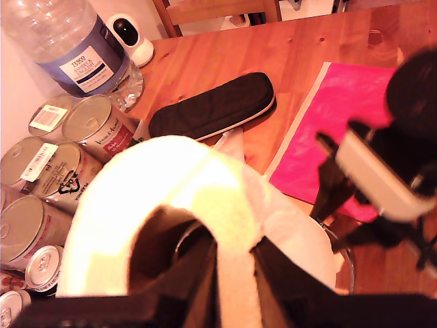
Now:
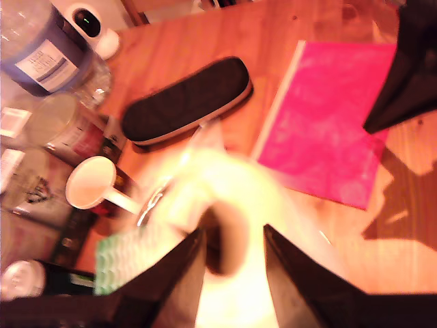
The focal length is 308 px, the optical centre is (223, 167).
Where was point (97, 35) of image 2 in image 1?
[134, 44]
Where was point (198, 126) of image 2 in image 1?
[221, 134]
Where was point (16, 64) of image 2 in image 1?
[60, 66]
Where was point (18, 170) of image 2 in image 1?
[51, 162]
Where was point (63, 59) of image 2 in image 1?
[103, 65]
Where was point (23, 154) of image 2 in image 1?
[57, 147]
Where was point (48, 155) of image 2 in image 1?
[81, 151]
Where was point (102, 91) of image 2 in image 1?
[134, 96]
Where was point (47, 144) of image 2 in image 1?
[81, 141]
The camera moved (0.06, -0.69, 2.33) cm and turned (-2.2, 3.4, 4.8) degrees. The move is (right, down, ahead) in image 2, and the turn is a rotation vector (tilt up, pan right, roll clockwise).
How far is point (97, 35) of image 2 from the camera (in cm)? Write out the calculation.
Same point in image 1: (134, 44)
Lens distortion: small
With the camera's turn undone = (134, 44) rotated by (2.2, -3.4, -4.8) degrees = (101, 36)
Shift in x = 101 − 97 = 4 px, too small to triangulate
Depth by eye ≈ 68.8 cm
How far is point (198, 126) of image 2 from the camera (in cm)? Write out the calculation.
Same point in image 1: (221, 134)
Lens distortion: small
With the camera's turn undone = (221, 134) rotated by (2.2, -3.4, -4.8) degrees = (199, 123)
Shift in y = 123 − 126 = -3 px, too small to triangulate
Depth by eye ≈ 53.5 cm
